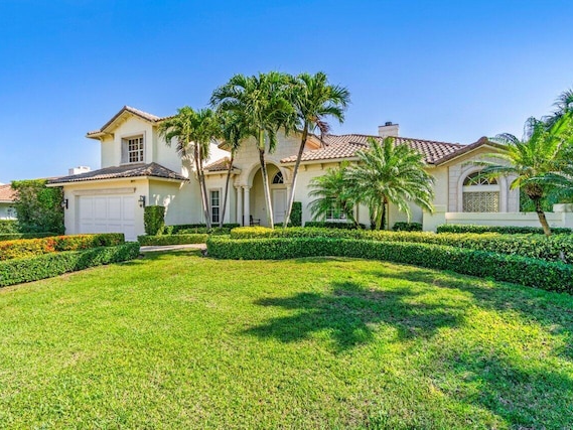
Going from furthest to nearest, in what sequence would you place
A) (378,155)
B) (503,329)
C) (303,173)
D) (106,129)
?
(106,129), (303,173), (378,155), (503,329)

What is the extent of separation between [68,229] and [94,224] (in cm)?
233

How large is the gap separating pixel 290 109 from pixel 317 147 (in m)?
7.53

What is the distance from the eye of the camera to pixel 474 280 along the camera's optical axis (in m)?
7.60

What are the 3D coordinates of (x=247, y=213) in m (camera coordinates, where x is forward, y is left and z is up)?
(20.75, 2.64, 0.08)

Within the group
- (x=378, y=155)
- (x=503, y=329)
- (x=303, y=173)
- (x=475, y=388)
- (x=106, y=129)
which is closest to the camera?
(x=475, y=388)

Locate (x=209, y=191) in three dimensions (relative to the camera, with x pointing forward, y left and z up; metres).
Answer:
(21.29, 5.28, 1.60)

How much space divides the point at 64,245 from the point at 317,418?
11.3 metres

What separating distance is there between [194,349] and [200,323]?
93cm

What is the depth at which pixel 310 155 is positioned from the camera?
17.4m

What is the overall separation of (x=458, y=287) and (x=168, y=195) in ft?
54.9

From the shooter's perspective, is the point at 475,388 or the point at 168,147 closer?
the point at 475,388

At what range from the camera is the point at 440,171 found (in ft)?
52.7

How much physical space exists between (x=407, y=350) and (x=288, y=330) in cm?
178

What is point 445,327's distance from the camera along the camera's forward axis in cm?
500

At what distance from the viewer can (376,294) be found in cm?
665

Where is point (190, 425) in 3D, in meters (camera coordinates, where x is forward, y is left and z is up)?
(3.02, 0.93, -2.05)

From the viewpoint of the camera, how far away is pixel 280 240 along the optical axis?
1155 centimetres

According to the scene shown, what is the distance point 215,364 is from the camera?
4044 millimetres

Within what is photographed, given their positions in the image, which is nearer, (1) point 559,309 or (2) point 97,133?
(1) point 559,309

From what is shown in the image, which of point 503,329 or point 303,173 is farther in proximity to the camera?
point 303,173

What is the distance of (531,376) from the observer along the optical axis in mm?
3765

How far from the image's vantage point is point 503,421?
10.1ft
